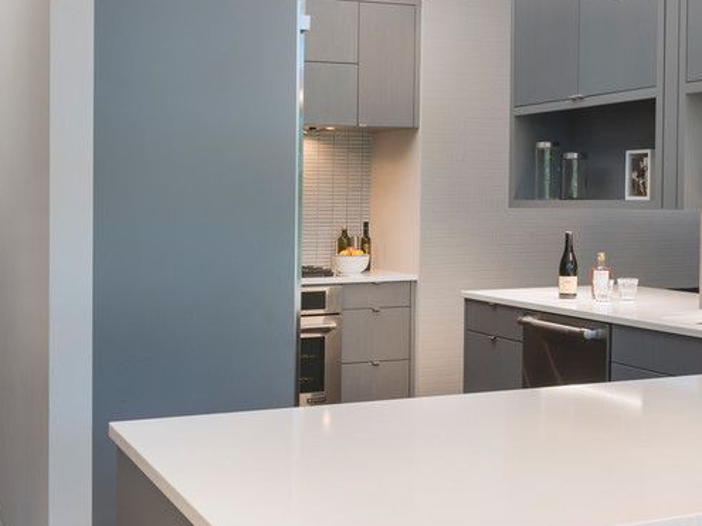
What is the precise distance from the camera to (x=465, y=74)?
6.19 meters

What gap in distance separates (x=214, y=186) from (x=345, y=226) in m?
3.35

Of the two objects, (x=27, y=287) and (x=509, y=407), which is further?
(x=27, y=287)

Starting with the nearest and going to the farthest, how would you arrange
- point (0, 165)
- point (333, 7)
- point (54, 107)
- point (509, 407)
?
point (509, 407) < point (54, 107) < point (0, 165) < point (333, 7)

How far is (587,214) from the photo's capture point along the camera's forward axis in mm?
6480

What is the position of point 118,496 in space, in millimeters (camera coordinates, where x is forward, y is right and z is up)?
(1979, -412, -414)

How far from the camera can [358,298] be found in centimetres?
594

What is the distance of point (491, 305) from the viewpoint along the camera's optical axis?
4.71m

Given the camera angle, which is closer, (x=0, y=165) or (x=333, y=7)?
(x=0, y=165)

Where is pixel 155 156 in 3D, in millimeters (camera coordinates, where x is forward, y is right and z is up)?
(3037, -544, 299)

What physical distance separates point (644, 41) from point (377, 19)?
208cm

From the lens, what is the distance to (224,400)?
318cm

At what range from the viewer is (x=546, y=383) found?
420cm

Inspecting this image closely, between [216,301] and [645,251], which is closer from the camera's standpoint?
[216,301]

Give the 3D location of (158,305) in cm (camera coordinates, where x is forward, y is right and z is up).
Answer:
(307, -54, -12)

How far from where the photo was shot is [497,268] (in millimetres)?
6336

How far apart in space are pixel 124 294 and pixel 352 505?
1.70 metres

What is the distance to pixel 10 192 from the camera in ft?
12.5

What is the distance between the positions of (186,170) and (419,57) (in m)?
3.25

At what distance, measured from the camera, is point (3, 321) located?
4077 mm

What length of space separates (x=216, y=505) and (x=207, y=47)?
185 centimetres

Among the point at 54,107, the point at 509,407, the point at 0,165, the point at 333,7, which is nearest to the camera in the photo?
the point at 509,407

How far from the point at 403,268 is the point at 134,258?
328cm
